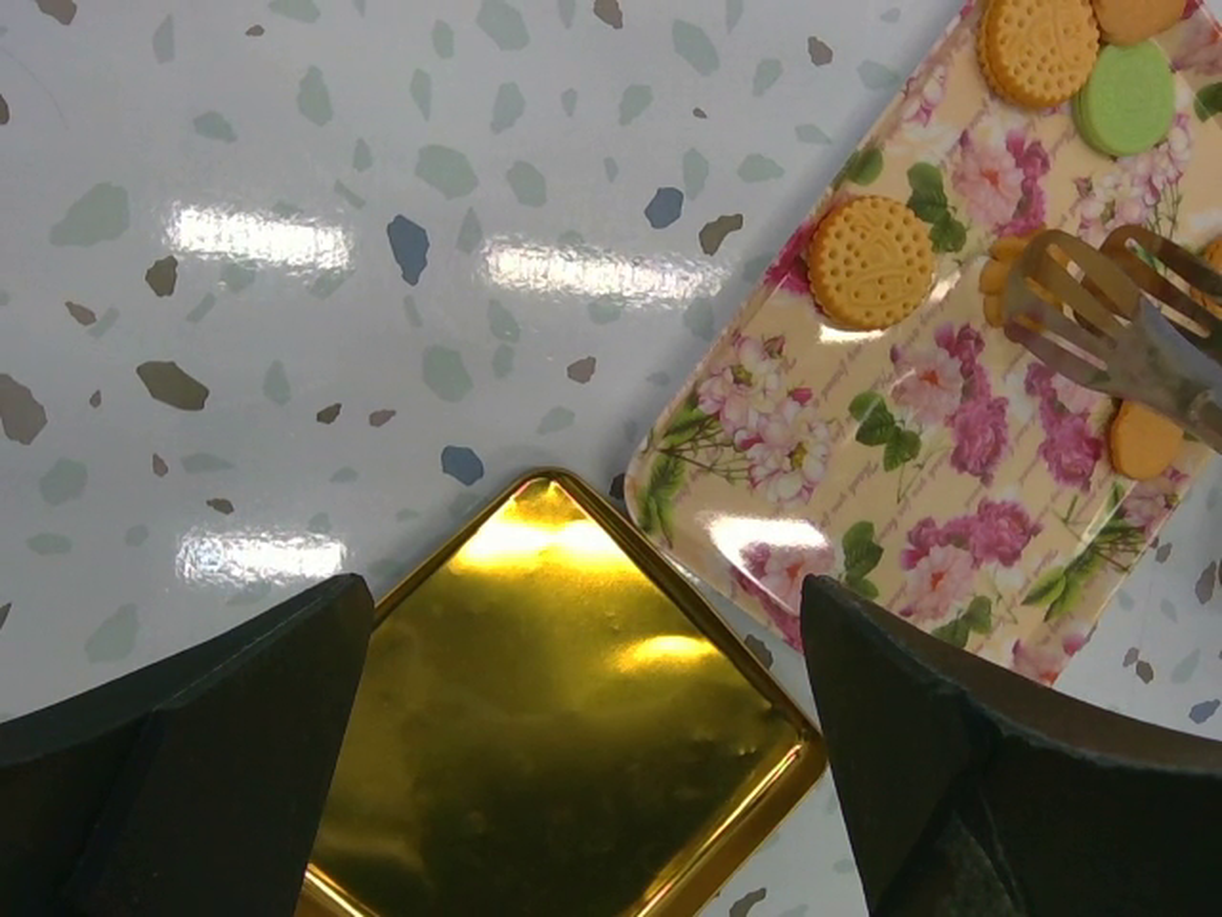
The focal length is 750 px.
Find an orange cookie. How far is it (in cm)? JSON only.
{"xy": [871, 249], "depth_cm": 26.7}
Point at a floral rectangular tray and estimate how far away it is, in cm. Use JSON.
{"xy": [913, 463], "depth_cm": 29.6}
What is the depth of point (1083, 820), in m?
0.059
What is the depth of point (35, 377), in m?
0.220
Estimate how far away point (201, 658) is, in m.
0.097
